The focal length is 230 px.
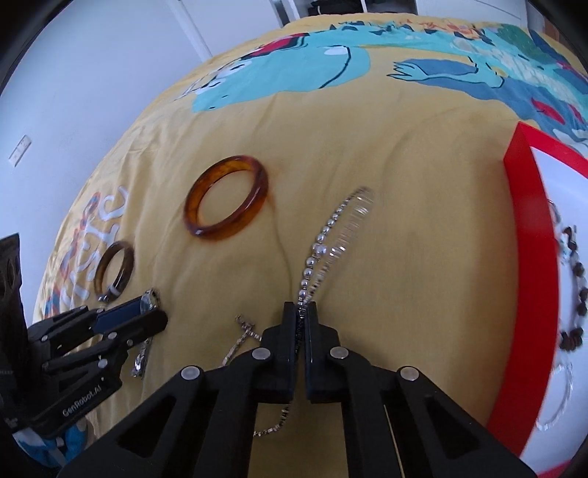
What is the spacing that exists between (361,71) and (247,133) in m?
0.165

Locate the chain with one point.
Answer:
[323,243]

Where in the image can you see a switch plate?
(19,155)

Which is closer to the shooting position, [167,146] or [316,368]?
[316,368]

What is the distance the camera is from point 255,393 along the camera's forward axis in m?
0.064

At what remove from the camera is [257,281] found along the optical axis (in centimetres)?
12.6

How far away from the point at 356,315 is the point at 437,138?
5.43 inches

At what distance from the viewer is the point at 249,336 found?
4.48 inches

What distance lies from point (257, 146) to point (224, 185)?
0.147 feet

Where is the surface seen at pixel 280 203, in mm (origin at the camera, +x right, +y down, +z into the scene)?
(-12, -31, 144)

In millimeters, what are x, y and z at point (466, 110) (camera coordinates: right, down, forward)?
(150, -125, 131)

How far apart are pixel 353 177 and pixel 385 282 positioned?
0.227 ft

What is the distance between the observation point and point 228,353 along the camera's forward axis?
11.3 centimetres

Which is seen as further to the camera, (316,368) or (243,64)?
(243,64)

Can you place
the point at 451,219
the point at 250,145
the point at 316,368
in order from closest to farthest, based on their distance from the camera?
the point at 316,368
the point at 451,219
the point at 250,145

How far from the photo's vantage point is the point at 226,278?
13.4 centimetres

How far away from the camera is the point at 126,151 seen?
0.336 m

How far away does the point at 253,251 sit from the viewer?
0.446 ft

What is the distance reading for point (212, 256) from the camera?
146 mm
